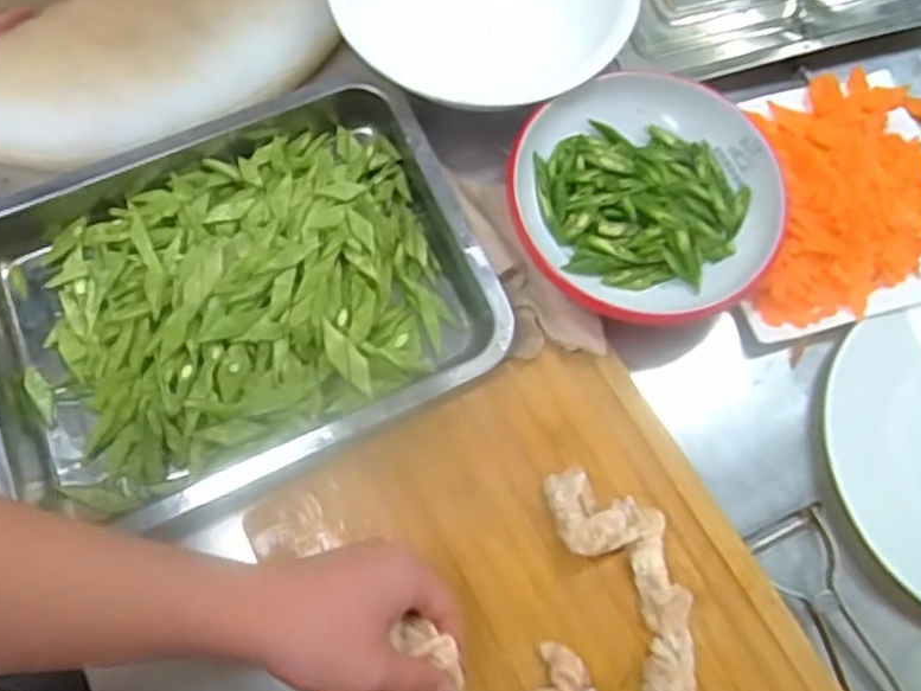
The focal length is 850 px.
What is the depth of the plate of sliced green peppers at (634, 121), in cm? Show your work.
Edges: (507, 198), (785, 198)
True size ≈ 21.2 cm
Size in pixels = 785 - 507 = 278 px
Distance from the camera = focal length × true size / size in pixels = 850 × 21.2 / 278 = 64.8 cm
